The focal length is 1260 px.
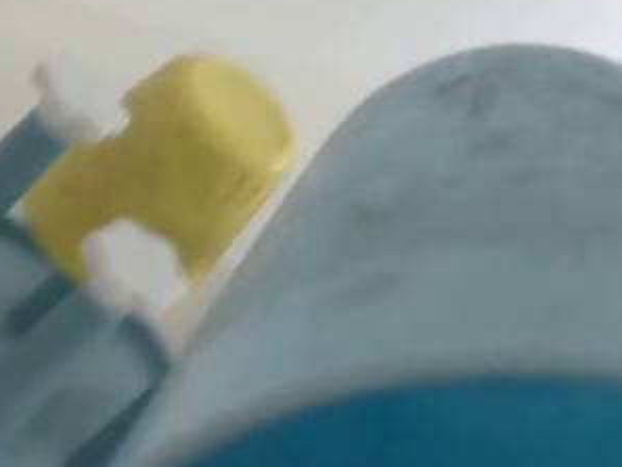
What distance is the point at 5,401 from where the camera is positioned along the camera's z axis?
1.372 ft

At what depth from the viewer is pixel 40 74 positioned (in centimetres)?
40.5

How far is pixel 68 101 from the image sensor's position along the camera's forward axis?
0.403 m

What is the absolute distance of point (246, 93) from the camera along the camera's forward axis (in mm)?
470

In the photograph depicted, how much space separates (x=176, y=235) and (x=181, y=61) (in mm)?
63

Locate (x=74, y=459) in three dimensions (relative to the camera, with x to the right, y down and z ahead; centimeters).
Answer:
(-9.0, 8.7, 49.6)

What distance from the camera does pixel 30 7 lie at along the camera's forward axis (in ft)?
2.285

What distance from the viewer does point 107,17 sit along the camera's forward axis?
0.735m

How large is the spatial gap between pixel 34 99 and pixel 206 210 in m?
0.225

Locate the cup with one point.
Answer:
[522,436]

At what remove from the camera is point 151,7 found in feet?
2.449

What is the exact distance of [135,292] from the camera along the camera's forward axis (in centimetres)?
37.1

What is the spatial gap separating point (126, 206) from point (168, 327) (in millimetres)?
147

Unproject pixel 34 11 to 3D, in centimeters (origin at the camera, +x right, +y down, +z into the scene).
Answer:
(-14.8, -12.0, 69.7)

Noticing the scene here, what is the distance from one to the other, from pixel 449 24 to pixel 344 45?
3.20 inches
